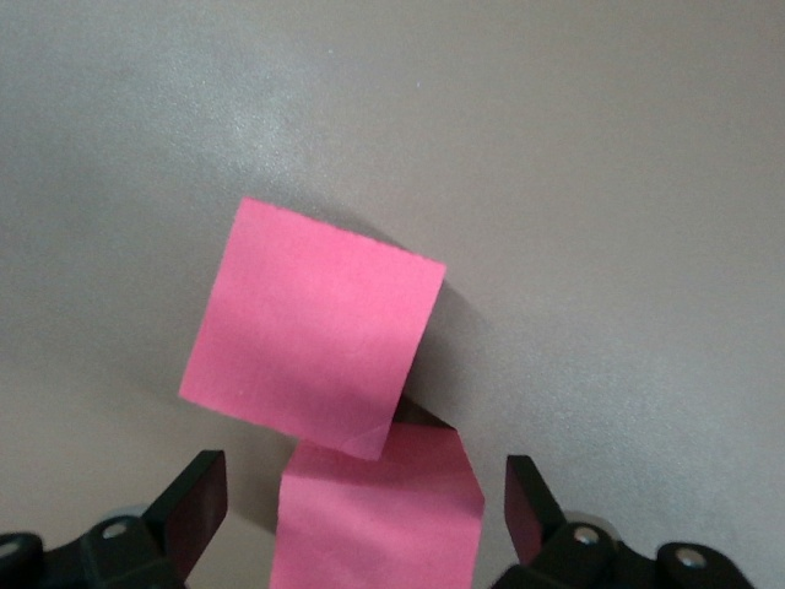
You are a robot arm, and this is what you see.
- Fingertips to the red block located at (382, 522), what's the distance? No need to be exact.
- ~3 centimeters.
